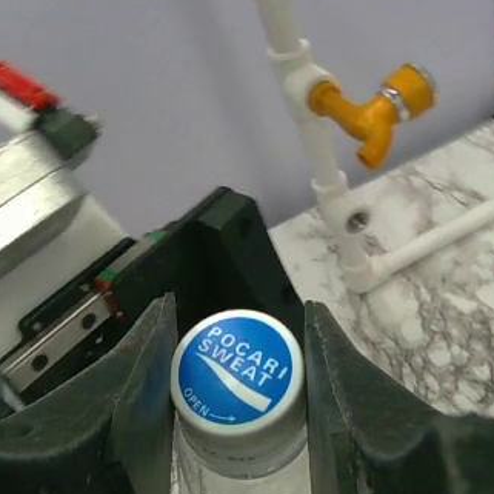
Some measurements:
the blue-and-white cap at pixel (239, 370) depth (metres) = 0.12
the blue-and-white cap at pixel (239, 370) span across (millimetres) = 26
